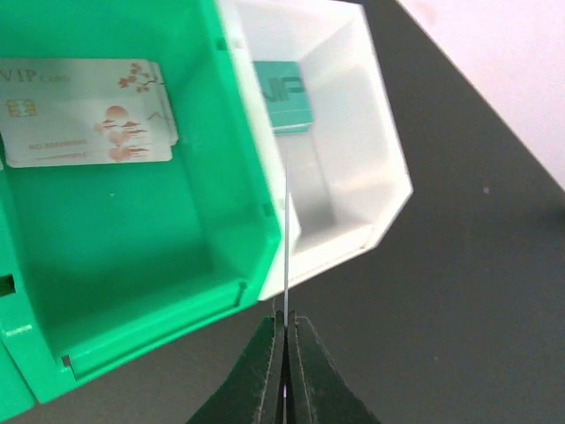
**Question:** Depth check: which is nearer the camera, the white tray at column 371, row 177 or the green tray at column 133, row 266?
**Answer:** the green tray

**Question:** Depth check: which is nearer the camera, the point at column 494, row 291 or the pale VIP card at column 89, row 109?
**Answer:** the pale VIP card at column 89, row 109

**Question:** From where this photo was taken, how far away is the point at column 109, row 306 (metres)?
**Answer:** approximately 0.200 metres

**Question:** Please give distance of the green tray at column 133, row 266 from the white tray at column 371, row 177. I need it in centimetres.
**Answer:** approximately 17.9 centimetres

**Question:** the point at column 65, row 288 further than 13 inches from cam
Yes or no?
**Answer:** no

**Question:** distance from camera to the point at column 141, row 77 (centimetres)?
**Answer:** approximately 22.0 centimetres

